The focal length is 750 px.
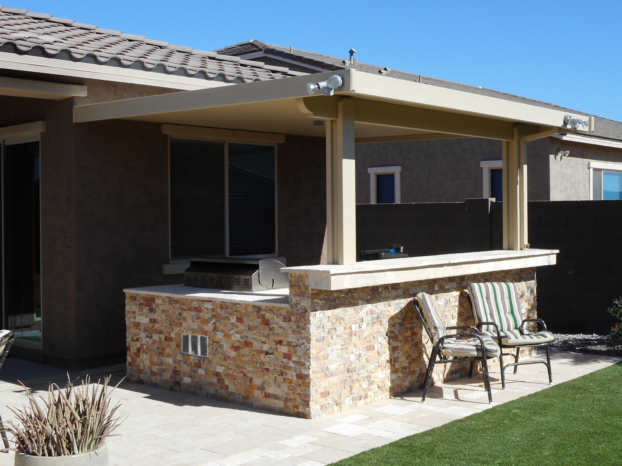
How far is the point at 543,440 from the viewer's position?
5452mm

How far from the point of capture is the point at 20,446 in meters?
3.88

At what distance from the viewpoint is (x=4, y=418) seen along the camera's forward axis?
20.6 feet

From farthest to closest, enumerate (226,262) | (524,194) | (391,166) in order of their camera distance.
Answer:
1. (391,166)
2. (524,194)
3. (226,262)

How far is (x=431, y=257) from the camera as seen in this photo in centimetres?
793

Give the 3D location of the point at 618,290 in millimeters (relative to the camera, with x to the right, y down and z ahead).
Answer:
(4264, 792, 10407)

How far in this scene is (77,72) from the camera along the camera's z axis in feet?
25.6

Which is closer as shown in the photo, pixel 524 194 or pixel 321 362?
pixel 321 362

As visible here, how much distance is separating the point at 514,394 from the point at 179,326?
3228 millimetres

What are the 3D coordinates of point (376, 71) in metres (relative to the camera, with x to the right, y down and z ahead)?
(1.74, -4.27, 19.58)

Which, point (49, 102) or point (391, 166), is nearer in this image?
point (49, 102)

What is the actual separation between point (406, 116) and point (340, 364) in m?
2.42

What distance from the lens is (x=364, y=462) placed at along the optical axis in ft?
16.5

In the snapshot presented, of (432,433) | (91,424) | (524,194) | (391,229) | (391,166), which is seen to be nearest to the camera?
(91,424)

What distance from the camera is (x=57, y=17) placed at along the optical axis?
416 inches

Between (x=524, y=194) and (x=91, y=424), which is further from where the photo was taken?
(x=524, y=194)

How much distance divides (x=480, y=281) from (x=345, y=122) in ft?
9.84

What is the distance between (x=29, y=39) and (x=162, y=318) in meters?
3.23

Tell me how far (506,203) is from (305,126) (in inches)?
103

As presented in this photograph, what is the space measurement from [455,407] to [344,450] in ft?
5.45

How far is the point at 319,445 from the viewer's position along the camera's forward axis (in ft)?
18.0

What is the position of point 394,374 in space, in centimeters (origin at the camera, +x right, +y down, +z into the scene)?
(78, 132, 702)

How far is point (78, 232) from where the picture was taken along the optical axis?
800 centimetres
